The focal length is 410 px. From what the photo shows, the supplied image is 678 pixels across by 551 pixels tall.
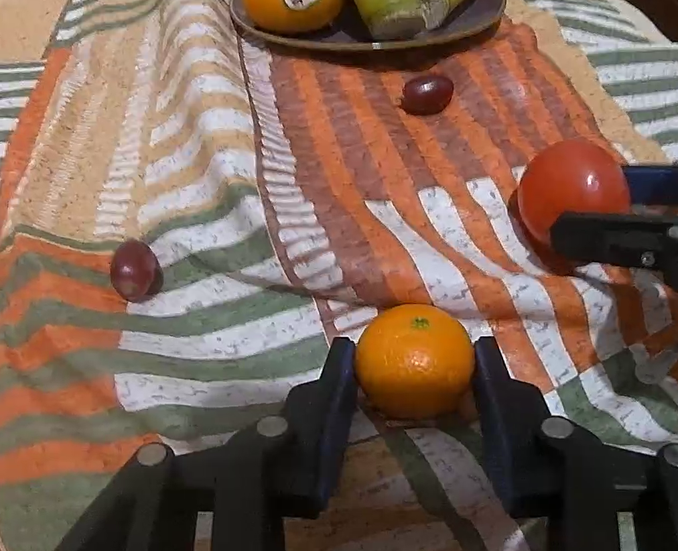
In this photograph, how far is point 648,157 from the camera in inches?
6.75

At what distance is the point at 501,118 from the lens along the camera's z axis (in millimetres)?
183

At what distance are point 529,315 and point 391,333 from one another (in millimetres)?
53

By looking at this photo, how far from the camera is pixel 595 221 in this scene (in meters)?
0.113

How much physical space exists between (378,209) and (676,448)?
129 millimetres

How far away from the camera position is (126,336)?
0.427 feet

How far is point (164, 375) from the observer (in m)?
0.120

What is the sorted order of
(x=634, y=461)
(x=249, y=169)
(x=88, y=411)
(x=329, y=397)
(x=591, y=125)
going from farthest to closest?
(x=591, y=125) > (x=249, y=169) > (x=88, y=411) > (x=329, y=397) > (x=634, y=461)

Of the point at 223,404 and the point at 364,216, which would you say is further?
the point at 364,216

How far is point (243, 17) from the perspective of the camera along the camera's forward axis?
214mm

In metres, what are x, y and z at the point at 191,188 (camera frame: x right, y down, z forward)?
(-0.064, -0.035, 0.165)

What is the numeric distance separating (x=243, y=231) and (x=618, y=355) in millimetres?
143

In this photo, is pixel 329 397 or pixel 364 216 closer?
pixel 329 397

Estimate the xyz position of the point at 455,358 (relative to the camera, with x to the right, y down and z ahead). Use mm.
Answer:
(29, 21, 100)

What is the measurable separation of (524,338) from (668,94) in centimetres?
24.4

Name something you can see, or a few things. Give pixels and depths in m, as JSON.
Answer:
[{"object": "brown plate", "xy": [470, 20], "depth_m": 0.208}, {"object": "small mandarin", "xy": [414, 359], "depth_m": 0.099}]

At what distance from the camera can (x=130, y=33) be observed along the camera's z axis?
0.758 ft

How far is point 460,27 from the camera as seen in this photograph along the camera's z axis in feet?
0.673
